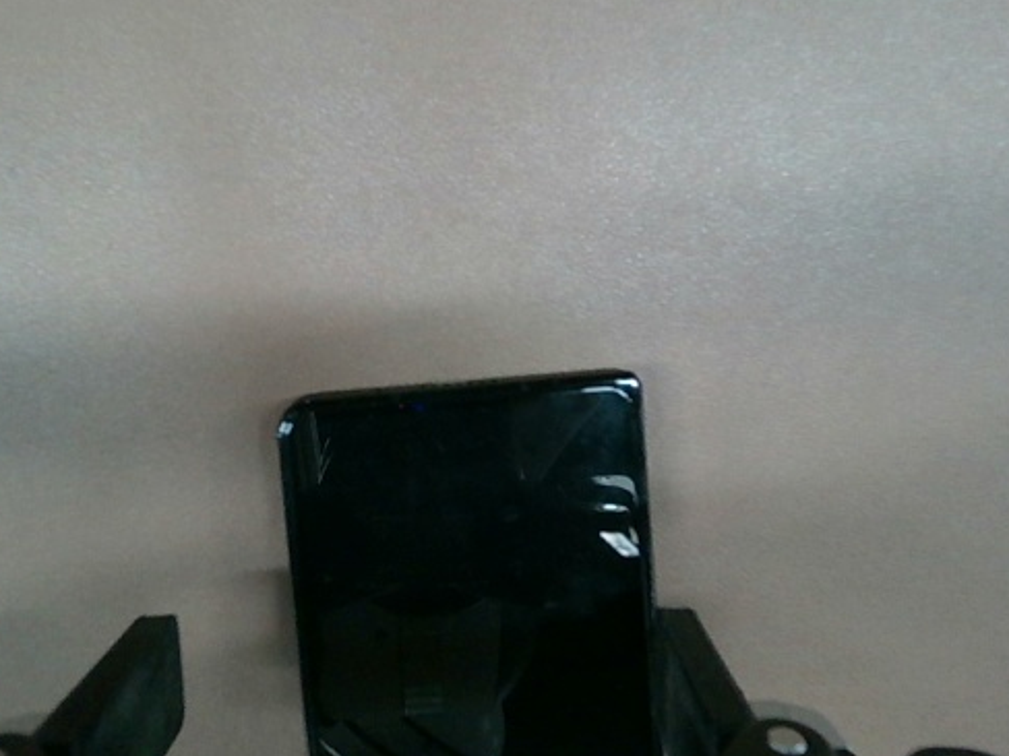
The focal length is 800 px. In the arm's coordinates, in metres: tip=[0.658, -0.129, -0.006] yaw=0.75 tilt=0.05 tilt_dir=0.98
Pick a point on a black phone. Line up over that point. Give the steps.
Black phone: at (470, 595)
Where the gripper would land: (421, 627)
Error right in the picture ~ 0.009 m
Error up in the picture ~ 0.010 m
Picture right, in the arm's axes = (cos(yaw), sin(yaw)) = (cos(0.75), sin(0.75)) = (0.732, 0.682)
Picture up, in the arm's axes = (-sin(yaw), cos(yaw)) = (-0.682, 0.732)
Move = error right * picture right + error up * picture up = 0.009 * (0.732, 0.682) + 0.010 * (-0.682, 0.732) = (0.000, 0.013) m
Goal = tip + move = (0.658, -0.129) + (0.000, 0.013) = (0.658, -0.116) m
Distance to move = sqrt(0.000**2 + 0.013**2) = 0.013 m
Lined up to begin with (within 0.02 m)? 0.013 < 0.02, so yes
